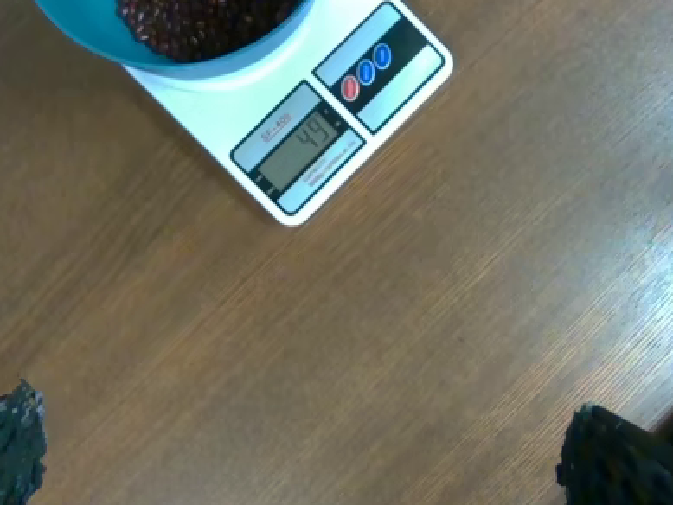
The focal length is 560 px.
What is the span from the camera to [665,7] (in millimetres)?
377

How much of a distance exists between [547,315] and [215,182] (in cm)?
23.1

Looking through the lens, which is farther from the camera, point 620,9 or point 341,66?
point 620,9

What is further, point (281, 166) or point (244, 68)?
point (281, 166)

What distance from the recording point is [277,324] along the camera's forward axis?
0.361 meters

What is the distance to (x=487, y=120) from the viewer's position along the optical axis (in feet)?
1.216

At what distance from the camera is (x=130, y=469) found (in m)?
0.355

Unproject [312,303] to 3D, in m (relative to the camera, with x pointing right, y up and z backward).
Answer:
(-0.016, -0.033, -0.362)

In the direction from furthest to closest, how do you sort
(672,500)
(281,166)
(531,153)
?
(531,153) > (281,166) > (672,500)

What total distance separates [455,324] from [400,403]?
6.1 centimetres

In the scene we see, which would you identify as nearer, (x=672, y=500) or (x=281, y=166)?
(x=672, y=500)

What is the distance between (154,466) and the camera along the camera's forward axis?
0.355m

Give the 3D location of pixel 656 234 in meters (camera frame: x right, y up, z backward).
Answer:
(0.206, 0.012, -0.369)

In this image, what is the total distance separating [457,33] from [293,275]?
0.195 m

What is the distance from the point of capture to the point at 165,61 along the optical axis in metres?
0.327

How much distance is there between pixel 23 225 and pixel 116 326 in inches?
3.62

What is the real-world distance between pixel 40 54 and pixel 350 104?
21.4cm

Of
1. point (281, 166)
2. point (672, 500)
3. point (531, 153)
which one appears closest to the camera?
point (672, 500)

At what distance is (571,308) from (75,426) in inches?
12.86

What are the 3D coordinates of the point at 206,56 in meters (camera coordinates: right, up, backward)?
(-0.077, 0.117, -0.327)

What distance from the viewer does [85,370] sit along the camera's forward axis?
0.357 meters

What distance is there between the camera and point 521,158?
37.0cm

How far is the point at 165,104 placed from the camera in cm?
34.4
